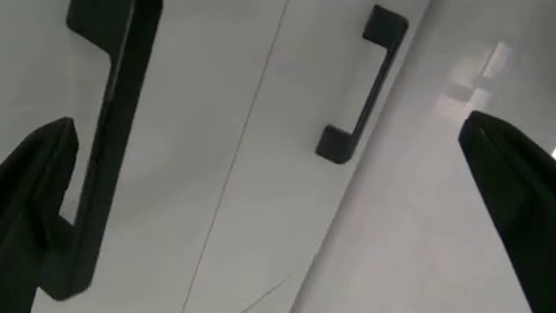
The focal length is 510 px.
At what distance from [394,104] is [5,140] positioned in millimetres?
429

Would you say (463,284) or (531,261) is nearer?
(531,261)

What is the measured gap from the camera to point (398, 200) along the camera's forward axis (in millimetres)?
530

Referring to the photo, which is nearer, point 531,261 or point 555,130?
point 531,261

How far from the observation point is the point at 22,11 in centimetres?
11.6

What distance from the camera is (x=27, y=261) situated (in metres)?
0.092

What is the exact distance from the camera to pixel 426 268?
53.1 cm

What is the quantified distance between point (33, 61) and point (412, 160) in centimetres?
43.9

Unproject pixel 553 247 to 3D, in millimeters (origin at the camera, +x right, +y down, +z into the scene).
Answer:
(51, 17, 98)

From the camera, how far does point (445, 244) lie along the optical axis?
520 mm

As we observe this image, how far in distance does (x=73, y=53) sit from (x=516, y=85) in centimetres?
42.7

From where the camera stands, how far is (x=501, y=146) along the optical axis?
115 mm

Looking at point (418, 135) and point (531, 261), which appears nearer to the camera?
point (531, 261)

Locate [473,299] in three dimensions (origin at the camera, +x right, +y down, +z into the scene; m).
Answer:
(0.191, 0.142, 0.517)

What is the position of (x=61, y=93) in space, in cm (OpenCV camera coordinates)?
(-6.1, -1.8, 13.8)

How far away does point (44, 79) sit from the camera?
131 mm

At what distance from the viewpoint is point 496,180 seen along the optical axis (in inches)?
4.59

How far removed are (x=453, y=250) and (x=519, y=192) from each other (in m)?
0.436

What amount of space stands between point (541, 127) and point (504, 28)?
9.3 centimetres

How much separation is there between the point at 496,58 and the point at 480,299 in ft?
0.763

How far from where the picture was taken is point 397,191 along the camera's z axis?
0.529 metres
